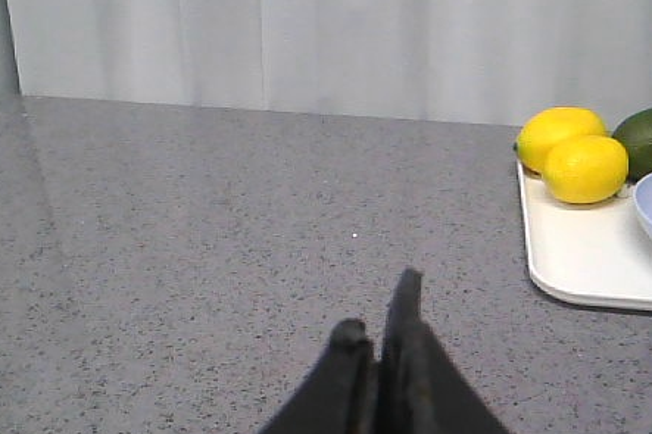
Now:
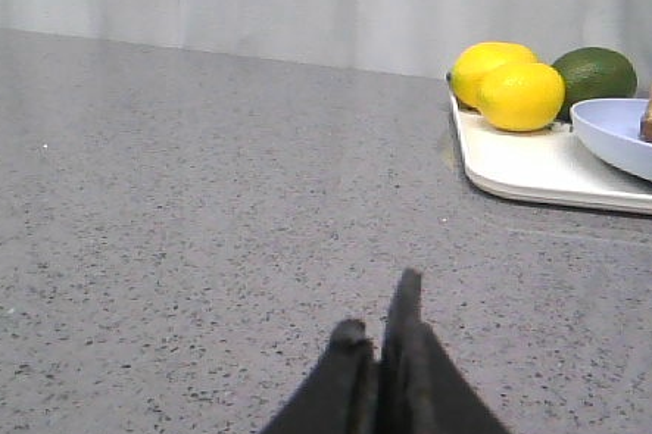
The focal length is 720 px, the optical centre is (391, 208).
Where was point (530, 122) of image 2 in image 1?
[594, 195]
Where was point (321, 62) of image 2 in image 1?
[395, 115]
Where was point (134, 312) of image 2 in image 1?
out of view
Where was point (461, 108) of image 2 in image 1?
[527, 173]
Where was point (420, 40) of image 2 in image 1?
[489, 90]
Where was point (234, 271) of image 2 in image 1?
hidden
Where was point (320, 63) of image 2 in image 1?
[394, 116]
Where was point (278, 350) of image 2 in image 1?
out of view
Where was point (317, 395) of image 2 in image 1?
on the gripper
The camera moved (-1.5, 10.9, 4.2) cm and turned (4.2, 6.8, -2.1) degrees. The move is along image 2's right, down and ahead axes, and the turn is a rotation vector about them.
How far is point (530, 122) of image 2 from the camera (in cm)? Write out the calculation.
In image 1: (594, 195)
Lens distortion: small
Without the rotation = (594, 195) rotated by (-4.2, -6.8, 2.1) degrees = (504, 253)
Shift in y = 253 − 122 = 131 px
Pixels from centre = 253 − 208 = 45 px
Depth = (focal length × move down − pixels from centre × move ahead) ÷ shift = (720 × 10.9 − 45 × 4.2) ÷ 131 = (7848 − 189) ÷ 131 = 7659 ÷ 131 = 58.5 cm
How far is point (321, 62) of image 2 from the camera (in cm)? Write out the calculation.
In image 1: (395, 115)
Lens distortion: small
Without the rotation = (395, 115) rotated by (-4.2, -6.8, 2.1) degrees = (312, 167)
Shift in y = 167 − 62 = 105 px
Pixels from centre = 167 − 208 = -41 px
Depth = (focal length × move down − pixels from centre × move ahead) ÷ shift = (720 × 10.9 − (-41) × 4.2) ÷ 105 = (7848 − (-172.2)) ÷ 105 = 8020.2 ÷ 105 = 76.4 cm
